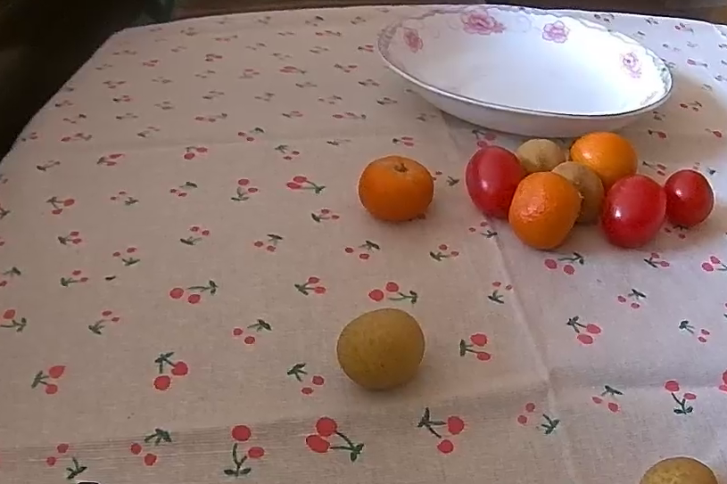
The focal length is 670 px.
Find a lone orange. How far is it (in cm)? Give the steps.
Position in the image: (397, 188)
Endpoints: (357, 189), (433, 189)
Span in the image = 433 - 357 = 76 px
True span ≈ 3.5 cm
Depth = focal length * true span / span in the image = 670 * 3.5 / 76 = 30.9 cm
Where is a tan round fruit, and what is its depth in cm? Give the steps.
Position in the image: (381, 348)
Endpoints: (336, 350), (425, 350)
Span in the image = 425 - 336 = 89 px
True span ≈ 3.1 cm
Depth = focal length * true span / span in the image = 670 * 3.1 / 89 = 23.3 cm
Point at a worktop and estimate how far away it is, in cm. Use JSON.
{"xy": [192, 240], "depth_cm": 29.8}
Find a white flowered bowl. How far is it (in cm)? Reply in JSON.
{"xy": [522, 72], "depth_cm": 41.2}
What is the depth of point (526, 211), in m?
0.28
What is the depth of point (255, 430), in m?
0.23
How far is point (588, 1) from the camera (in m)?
1.22
